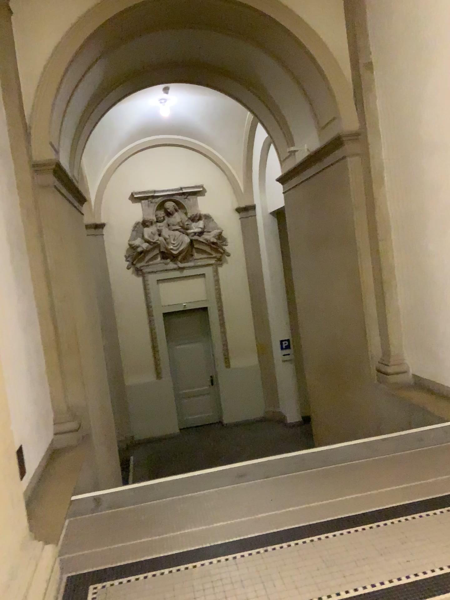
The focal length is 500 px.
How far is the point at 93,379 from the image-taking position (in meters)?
4.98

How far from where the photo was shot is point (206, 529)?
270 cm

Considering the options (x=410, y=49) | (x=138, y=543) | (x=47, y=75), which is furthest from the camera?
(x=47, y=75)

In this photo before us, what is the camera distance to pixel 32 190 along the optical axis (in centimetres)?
443

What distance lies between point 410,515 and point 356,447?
36.6 inches

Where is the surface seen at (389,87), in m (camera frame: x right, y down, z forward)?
(1.50, -1.88, 4.53)

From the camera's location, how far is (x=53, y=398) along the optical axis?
450 centimetres

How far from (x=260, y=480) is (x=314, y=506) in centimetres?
52

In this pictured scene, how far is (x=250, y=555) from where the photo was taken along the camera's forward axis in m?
2.43

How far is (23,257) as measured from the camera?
401cm

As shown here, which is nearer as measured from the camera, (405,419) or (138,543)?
(138,543)

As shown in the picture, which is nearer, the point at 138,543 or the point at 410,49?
the point at 138,543

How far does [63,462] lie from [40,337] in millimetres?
1061

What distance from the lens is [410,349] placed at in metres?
4.98

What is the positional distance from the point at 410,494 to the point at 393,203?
2781 mm

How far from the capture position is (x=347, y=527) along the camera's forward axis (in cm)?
257

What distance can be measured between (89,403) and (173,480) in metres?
1.77

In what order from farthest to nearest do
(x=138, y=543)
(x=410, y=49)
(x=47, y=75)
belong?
(x=47, y=75) > (x=410, y=49) > (x=138, y=543)

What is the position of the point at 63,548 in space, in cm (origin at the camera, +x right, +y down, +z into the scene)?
(-88, 140, 273)

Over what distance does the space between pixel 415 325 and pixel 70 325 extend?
333 cm

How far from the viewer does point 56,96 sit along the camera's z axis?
4.69 m

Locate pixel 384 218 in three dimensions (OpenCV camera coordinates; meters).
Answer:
(1.58, -0.74, 4.89)
